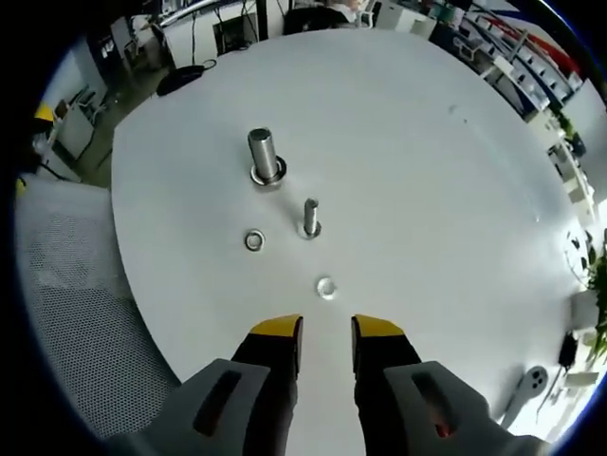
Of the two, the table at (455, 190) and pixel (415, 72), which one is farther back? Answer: pixel (415, 72)
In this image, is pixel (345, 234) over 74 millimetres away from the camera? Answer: Yes.
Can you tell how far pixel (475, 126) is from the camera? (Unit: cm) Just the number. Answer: 28.4
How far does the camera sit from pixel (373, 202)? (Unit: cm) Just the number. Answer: 19.8
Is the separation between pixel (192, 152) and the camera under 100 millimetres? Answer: No.
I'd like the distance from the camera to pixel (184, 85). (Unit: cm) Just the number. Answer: 25.5
